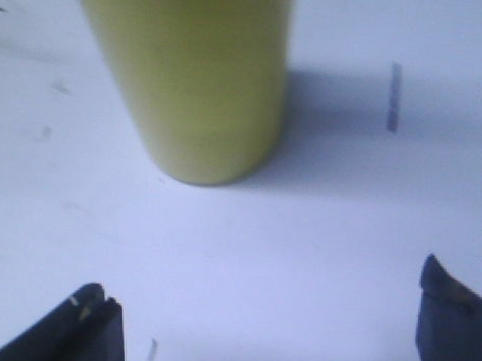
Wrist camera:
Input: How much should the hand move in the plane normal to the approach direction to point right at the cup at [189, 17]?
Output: It's 0.020 m left and 0.064 m up.
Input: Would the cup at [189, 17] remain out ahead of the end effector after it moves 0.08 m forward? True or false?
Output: false
